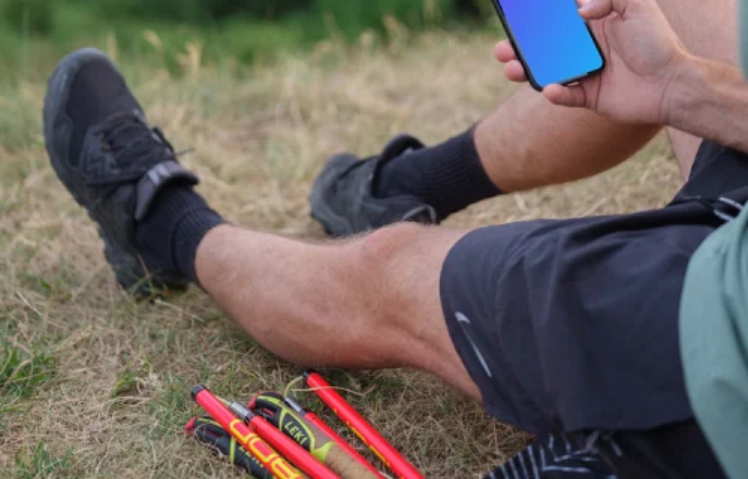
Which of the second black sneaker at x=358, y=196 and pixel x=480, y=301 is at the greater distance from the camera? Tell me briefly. The second black sneaker at x=358, y=196, it's more distant.
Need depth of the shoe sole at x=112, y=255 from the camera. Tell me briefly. Maybe 1.68 m.
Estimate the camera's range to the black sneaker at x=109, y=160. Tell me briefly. Maybe 1.64 m.
